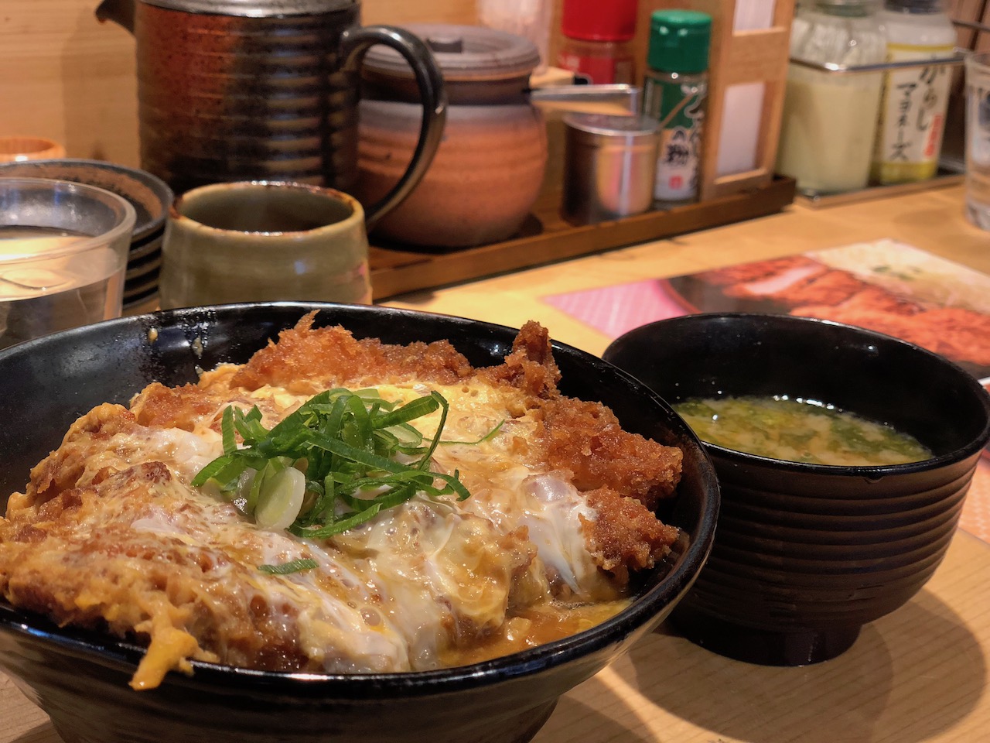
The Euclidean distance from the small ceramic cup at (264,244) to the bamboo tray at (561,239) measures 29.4 cm.
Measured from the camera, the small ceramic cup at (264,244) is 65.7 cm away.
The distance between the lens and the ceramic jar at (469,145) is 86.3 cm.
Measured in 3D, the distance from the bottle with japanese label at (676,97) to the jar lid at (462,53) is 14.6 cm.
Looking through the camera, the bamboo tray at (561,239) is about 91.6 cm away.
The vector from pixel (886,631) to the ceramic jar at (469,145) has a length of 37.2 cm.
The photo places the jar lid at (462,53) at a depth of 88.7 cm.
